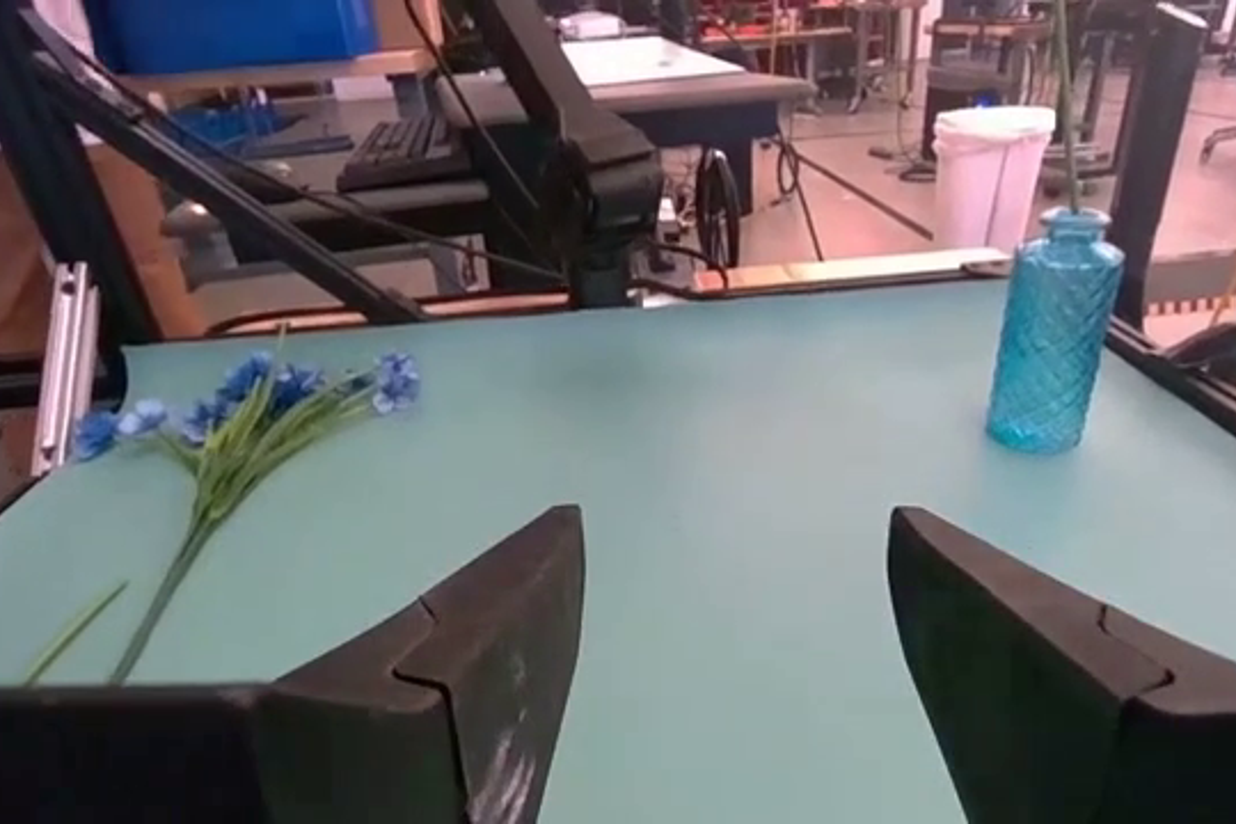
What is the depth value of the vase?
a) 39 centimeters
b) 81 centimeters
Answer: a) 39 centimeters
Checking: how far is the green stem at column 99, row 605 from my camera right now?
a) 70 centimeters
b) 36 centimeters
c) 19 centimeters
d) 133 centimeters
Answer: b) 36 centimeters
Measure longest side of the vase.
a) 8 centimeters
b) 21 centimeters
c) 13 centimeters
d) 34 centimeters
Answer: c) 13 centimeters
Work out how far the vase at column 1065, row 264 is from the green stem at column 99, row 605.
a) 52 centimeters
b) 79 centimeters
c) 121 centimeters
Answer: a) 52 centimeters
